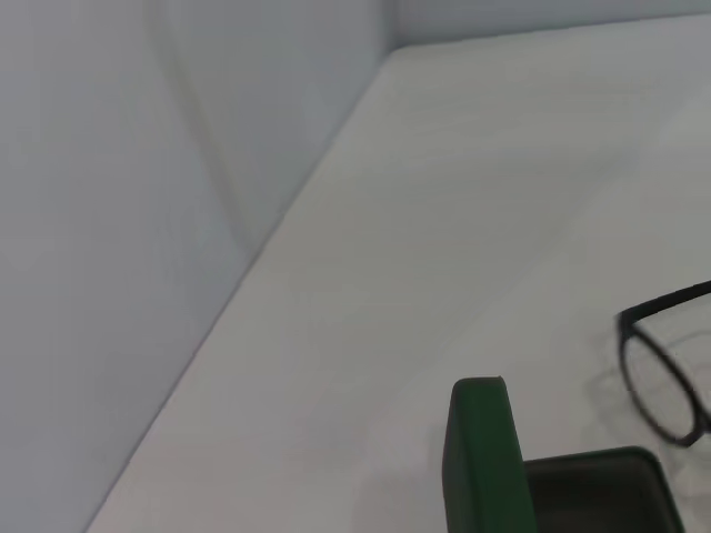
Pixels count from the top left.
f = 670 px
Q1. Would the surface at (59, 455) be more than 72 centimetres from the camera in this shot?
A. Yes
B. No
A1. B

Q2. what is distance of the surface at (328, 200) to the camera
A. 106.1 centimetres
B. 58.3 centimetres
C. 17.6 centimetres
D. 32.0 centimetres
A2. B

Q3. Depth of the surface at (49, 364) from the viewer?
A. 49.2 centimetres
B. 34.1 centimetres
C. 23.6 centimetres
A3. B

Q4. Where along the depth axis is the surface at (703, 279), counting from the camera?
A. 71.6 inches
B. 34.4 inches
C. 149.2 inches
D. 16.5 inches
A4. D

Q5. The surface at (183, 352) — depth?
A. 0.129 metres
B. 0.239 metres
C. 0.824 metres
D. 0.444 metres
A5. D

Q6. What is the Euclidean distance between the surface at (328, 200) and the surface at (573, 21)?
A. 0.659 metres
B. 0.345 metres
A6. B

